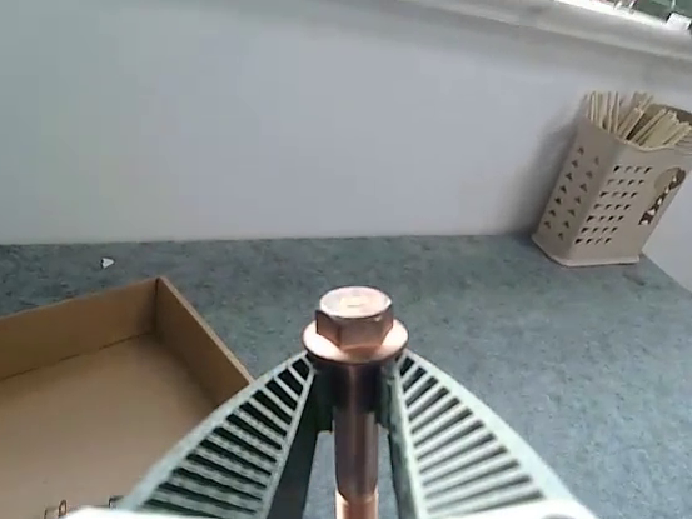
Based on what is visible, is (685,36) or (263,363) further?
(685,36)

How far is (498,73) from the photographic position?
57.7 centimetres

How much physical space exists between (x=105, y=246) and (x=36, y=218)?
57 millimetres

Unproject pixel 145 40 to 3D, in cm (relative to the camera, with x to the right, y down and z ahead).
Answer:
(-14.9, -16.2, 43.0)

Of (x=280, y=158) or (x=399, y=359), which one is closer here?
(x=399, y=359)

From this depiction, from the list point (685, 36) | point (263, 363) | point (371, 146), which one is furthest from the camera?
point (685, 36)

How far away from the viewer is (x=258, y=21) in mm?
455

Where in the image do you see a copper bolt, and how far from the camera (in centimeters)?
(356, 329), 11.7 centimeters

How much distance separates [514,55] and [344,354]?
1.755ft

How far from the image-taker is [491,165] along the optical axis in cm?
64.6

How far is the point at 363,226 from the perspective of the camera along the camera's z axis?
0.619m

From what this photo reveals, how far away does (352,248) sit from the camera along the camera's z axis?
0.602m

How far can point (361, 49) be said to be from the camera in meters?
0.502

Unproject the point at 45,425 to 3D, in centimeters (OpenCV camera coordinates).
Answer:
(-17.8, 9.9, 33.8)

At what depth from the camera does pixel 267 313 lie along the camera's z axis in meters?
0.479

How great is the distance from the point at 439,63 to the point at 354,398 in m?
0.485

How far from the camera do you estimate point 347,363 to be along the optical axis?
0.117 metres

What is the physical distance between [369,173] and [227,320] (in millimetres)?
222
